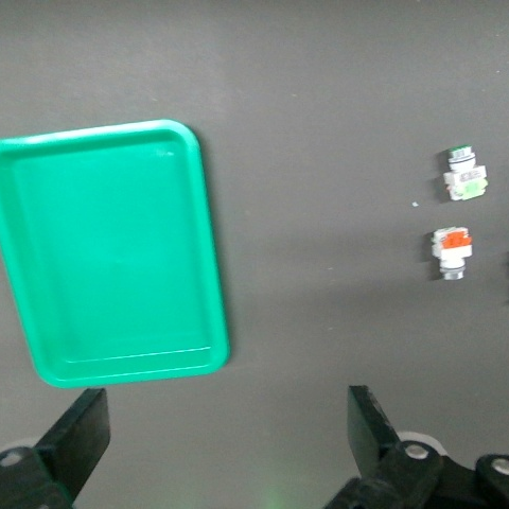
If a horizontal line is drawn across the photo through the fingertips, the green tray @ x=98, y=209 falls above it.
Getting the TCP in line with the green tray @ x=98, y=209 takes 19.2 centimeters left and 9.4 centimeters up.
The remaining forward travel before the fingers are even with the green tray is 36.9 centimeters.
